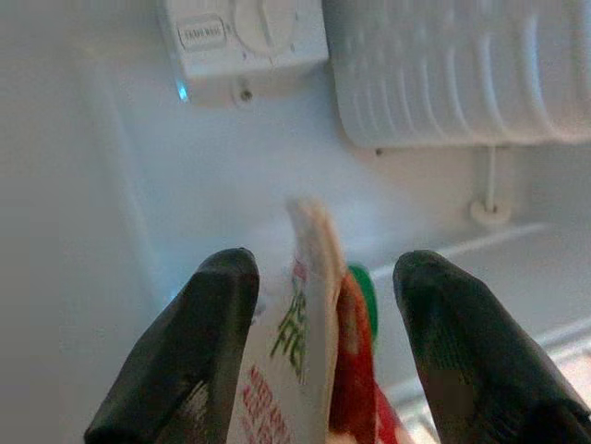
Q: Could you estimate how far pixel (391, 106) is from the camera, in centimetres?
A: 20.4 cm.
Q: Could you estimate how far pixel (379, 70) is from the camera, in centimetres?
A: 20.2 cm.
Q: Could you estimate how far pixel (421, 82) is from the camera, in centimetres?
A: 17.0 cm.
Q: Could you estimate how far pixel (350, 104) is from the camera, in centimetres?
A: 24.6 cm.
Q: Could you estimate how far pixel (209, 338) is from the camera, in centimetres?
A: 6.5 cm.
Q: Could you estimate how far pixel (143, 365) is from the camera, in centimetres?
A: 6.1 cm.
